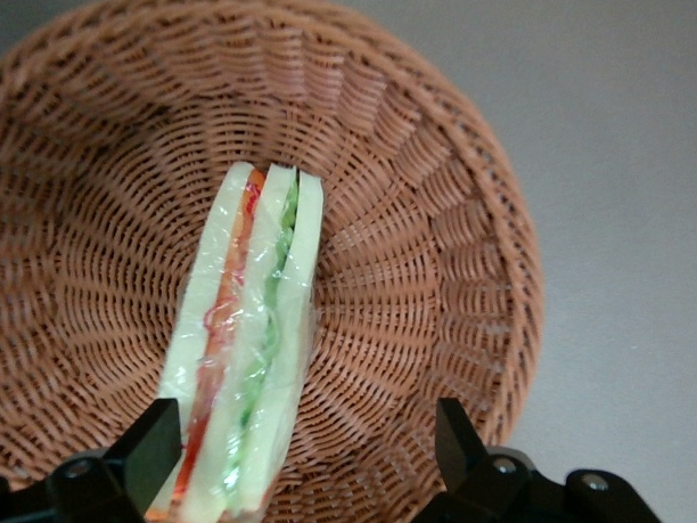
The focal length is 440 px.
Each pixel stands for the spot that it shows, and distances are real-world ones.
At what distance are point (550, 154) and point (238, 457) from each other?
22.2 centimetres

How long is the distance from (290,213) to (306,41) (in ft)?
0.24

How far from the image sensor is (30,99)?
0.20m

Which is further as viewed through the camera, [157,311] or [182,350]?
[157,311]

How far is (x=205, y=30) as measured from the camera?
0.626 ft

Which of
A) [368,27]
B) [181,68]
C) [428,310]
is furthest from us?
[428,310]

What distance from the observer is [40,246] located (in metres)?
0.24

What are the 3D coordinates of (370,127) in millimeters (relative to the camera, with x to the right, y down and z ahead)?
(11, -66, 217)

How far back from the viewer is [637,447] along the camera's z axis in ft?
0.89

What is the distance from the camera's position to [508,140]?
24.5cm

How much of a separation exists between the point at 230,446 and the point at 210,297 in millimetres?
62

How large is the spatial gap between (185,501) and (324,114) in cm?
18.5

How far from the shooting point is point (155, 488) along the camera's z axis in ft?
0.42

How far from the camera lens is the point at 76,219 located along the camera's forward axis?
0.794ft

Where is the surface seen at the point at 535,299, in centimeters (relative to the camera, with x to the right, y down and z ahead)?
(8.5, 1.7, 19.9)

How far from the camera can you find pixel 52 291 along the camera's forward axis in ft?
0.81

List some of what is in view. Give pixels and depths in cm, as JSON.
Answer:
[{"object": "sandwich", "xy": [251, 353], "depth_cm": 18.8}, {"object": "basket", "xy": [441, 275], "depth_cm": 24.0}]

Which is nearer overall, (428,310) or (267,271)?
(267,271)
